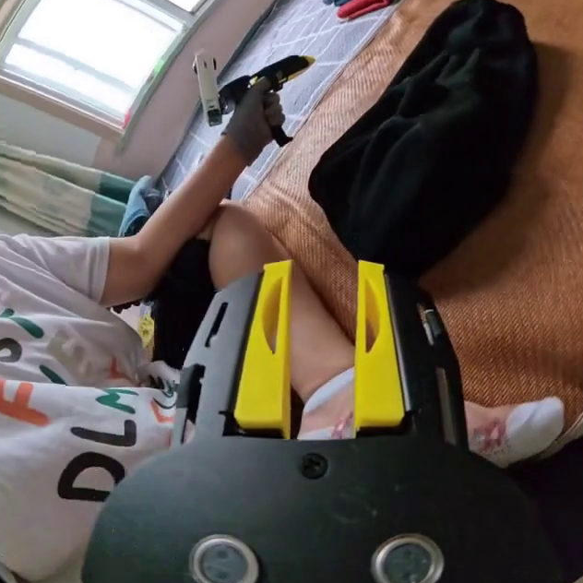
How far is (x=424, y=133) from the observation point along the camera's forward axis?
0.585 feet

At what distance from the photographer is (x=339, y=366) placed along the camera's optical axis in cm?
25.2

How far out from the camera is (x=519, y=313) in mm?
162

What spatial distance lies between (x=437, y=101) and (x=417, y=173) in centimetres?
9.7

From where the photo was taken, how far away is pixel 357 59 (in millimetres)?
400

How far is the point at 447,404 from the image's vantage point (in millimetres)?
60

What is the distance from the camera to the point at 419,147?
184mm

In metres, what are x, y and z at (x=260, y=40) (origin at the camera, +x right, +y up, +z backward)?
(-0.243, 1.379, -1.032)

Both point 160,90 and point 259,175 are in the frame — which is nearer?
point 259,175

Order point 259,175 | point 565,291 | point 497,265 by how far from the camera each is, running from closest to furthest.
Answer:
point 565,291, point 497,265, point 259,175

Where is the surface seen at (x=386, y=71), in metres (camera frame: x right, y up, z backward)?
(0.152, 0.389, -0.334)

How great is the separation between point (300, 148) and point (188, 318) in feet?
1.18

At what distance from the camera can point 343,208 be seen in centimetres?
28.1

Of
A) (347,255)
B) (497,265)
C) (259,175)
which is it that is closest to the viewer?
(497,265)

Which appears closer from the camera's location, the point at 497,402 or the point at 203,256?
the point at 497,402

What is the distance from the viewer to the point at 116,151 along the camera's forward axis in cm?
134.4

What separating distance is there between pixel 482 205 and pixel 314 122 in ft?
1.26

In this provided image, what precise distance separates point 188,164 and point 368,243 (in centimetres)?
121.7

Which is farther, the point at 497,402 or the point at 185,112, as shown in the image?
the point at 185,112

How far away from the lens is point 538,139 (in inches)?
5.92

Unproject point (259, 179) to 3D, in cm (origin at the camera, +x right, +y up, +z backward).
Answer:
(-7.4, 23.8, -52.9)

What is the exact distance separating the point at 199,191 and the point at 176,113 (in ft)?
5.14

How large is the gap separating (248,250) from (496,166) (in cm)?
29.8
